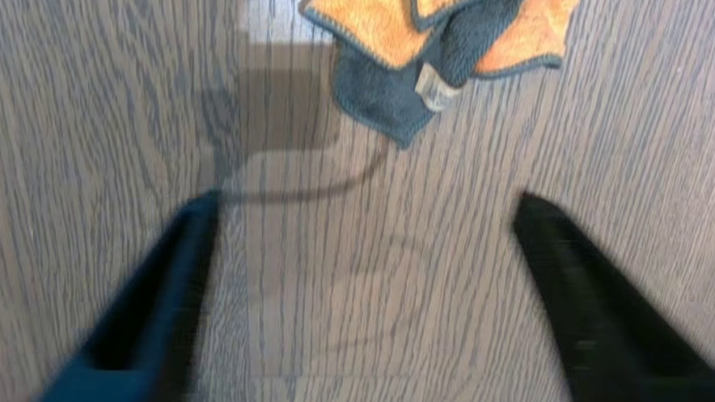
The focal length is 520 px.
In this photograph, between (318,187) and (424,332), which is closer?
(318,187)

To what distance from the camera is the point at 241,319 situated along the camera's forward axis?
0.333m

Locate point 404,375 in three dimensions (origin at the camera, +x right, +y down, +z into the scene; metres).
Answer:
(0.032, 0.126, 0.369)

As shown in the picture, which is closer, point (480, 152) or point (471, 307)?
point (480, 152)

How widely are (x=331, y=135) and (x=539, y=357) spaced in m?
0.228

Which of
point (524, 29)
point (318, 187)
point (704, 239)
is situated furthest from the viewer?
point (704, 239)

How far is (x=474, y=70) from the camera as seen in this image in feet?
0.820

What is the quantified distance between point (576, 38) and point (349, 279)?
0.189 m

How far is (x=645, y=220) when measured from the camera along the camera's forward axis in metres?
0.342

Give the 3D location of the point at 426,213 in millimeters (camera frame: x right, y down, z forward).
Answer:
(41, 8, 319)

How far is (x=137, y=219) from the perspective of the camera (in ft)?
0.975

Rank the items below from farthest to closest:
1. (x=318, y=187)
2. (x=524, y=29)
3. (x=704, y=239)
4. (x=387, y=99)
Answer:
(x=704, y=239)
(x=318, y=187)
(x=387, y=99)
(x=524, y=29)

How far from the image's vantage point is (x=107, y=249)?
30.2 cm

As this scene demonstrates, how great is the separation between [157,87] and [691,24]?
291 mm

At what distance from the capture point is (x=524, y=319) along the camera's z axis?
0.362m

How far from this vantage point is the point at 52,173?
281 millimetres

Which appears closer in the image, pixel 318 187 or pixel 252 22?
pixel 252 22

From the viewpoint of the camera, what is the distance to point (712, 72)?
12.13 inches

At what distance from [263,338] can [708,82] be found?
12.26 inches

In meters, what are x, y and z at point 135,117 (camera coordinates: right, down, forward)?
(-0.120, -0.045, 0.275)

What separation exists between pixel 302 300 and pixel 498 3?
0.674 ft

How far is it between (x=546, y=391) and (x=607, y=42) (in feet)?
0.824

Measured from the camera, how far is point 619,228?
342 mm
